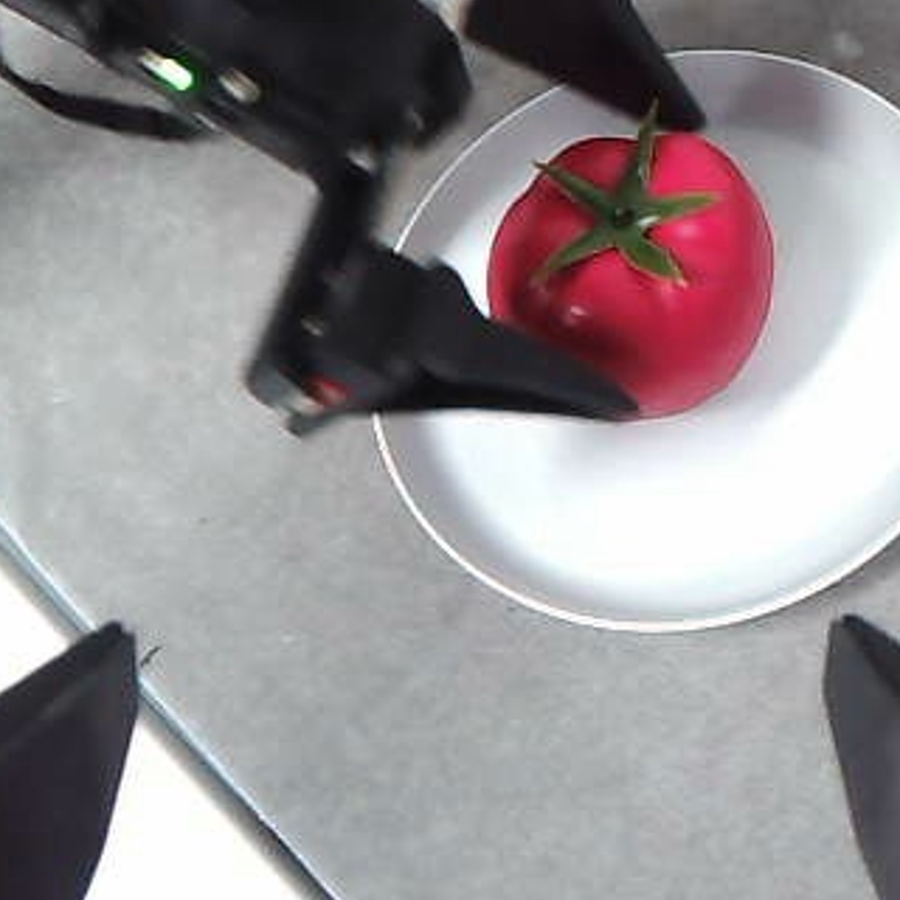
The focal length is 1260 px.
<question>What's the distance from my viewpoint to the tomato located at x=631, y=279?
(A) 0.324 m
(B) 0.480 m
(C) 0.219 m
(D) 0.148 m</question>
<answer>(A) 0.324 m</answer>
<question>Relative to where the hand is now, is the plate located at x=850, y=448 left or right?
(A) left
(B) right</question>
<answer>(B) right</answer>
<question>How far to the side of the end effector does the tomato located at x=631, y=279 lie?
(A) 0.038 m left
(B) 0.038 m right</question>
<answer>(B) 0.038 m right</answer>
